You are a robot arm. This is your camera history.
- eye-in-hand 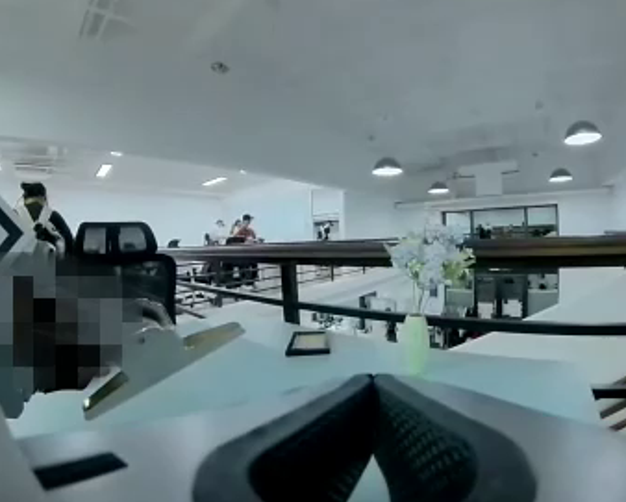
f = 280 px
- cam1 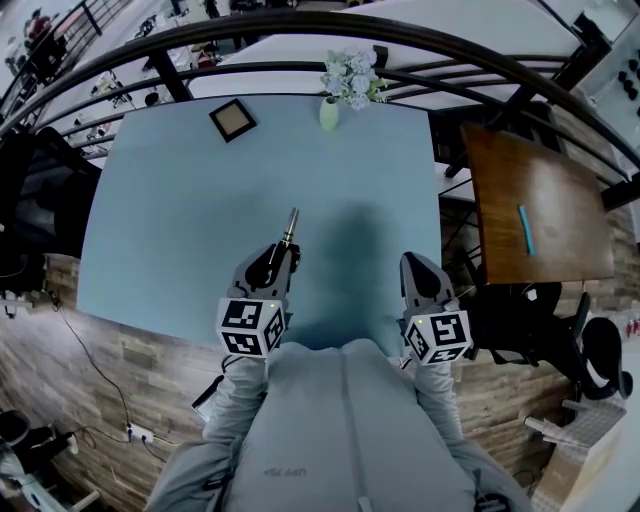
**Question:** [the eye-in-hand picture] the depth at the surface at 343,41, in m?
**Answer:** 2.51 m

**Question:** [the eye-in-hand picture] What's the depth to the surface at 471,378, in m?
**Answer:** 0.46 m

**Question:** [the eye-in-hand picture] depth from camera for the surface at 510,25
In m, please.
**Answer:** 1.91 m

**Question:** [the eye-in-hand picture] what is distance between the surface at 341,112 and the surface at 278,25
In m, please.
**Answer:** 1.59 m

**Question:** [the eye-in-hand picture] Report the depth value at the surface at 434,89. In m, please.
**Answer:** 3.15 m

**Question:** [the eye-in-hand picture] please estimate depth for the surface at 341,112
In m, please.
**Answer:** 3.65 m

